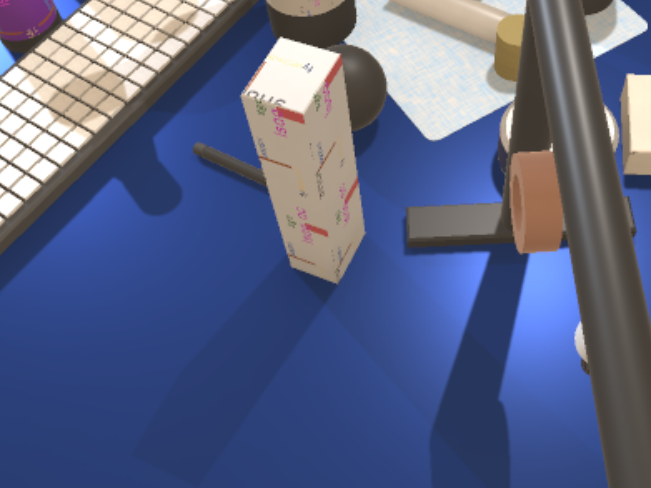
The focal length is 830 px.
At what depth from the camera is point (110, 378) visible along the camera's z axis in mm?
567

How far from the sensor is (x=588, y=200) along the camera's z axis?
1.089 feet

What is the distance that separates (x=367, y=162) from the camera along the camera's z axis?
2.096 ft

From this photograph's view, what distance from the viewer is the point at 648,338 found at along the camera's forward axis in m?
0.30

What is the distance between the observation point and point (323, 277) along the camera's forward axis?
0.59 metres

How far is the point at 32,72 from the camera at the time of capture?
70.9 centimetres

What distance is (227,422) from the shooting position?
0.54 metres
